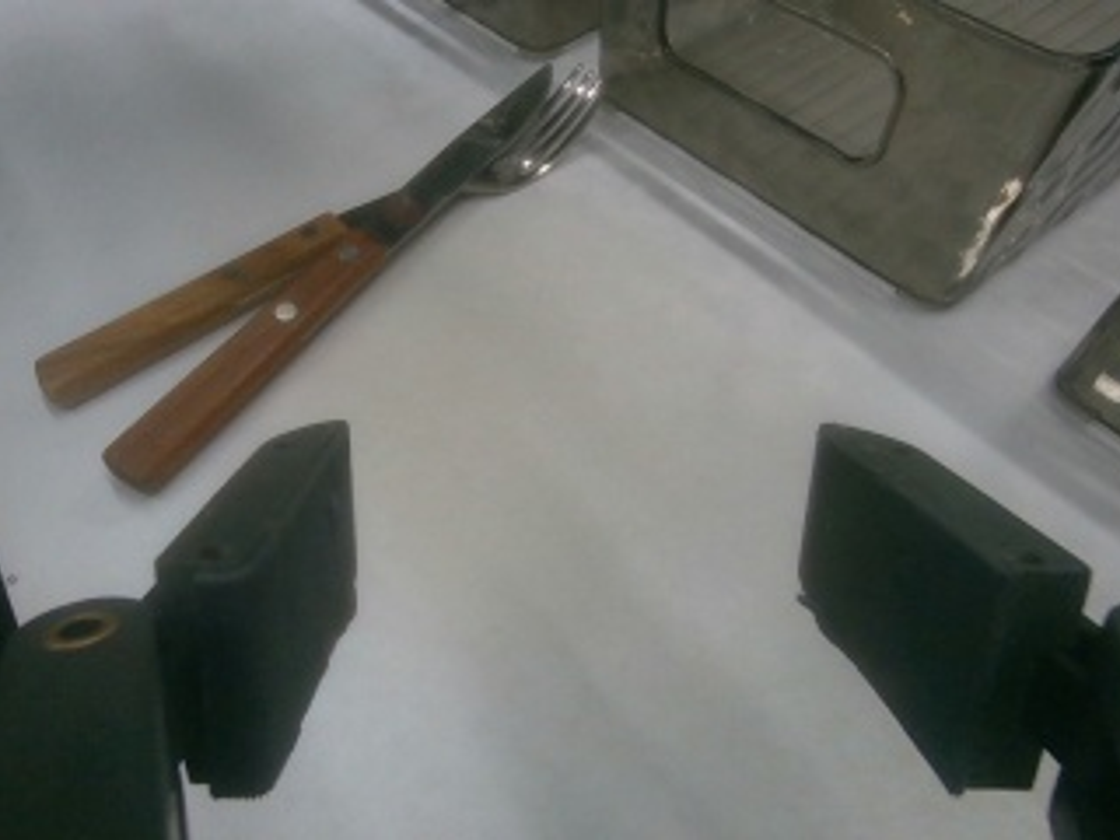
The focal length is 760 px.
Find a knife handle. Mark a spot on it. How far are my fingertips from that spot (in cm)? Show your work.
Where the fingertips would meet: at (570, 464), depth ≈ 11.2 cm
Knife handle: at (169, 323), depth ≈ 21.9 cm
Forward = object depth - fingertip depth = 21.9 - 11.2 = 10.7 cm
Right of the fingertips ≈ -10.7 cm
Down from the fingertips ≈ -3.4 cm
Total distance = sqrt(forward^2 + right^2 + down^2) = sqrt(10.7^2 + (-10.7)^2 + (-3.4)^2) = 15.5 cm
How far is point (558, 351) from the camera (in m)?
0.22
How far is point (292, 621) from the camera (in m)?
0.07
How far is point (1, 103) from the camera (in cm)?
30.9
